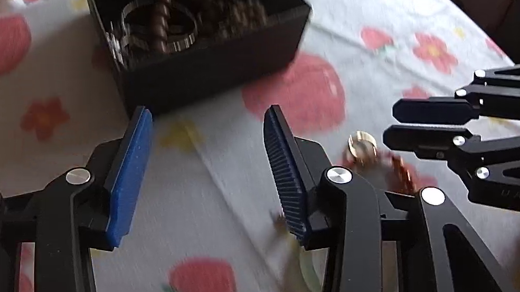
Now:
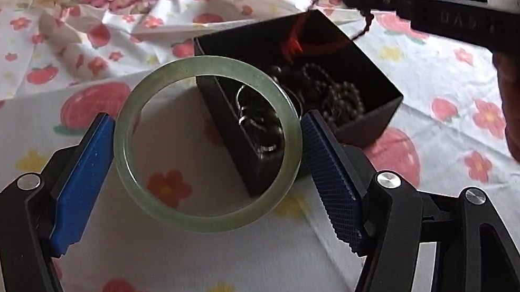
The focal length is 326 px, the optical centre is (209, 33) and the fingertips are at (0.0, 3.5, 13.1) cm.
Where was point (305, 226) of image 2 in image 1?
[195, 161]
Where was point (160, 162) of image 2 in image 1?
[41, 90]
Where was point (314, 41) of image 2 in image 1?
out of view
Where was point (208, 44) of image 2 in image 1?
out of view
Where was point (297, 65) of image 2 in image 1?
out of view
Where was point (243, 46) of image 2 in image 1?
out of view
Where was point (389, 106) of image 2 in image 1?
[294, 17]
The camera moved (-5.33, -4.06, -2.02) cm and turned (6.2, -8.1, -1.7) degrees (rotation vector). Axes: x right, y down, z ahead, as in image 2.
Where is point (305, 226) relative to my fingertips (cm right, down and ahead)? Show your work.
Same point in image 1: (195, 161)
Lens distortion: too large to triangulate
Depth ≈ 19.2 cm
Right of the camera ≈ 6.8 cm
Down from the camera ≈ 13.6 cm
From the fingertips = (right, down, depth) − fingertips = (6.8, 13.6, 19.2) − (0.0, 3.5, 13.1) = (6.8, 10.1, 6.1) cm
Between the fingers? no
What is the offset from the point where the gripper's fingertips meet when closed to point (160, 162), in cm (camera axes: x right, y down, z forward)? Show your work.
Same point in image 1: (41, 90)
Lens distortion: too large to triangulate
Depth ≈ 24.0 cm
Right of the camera ≈ -3.8 cm
Down from the camera ≈ 10.1 cm
From the fingertips = (right, down, depth) − fingertips = (-3.8, 10.1, 24.0) − (0.0, 3.5, 13.1) = (-3.8, 6.6, 10.9) cm
Between the fingers? no
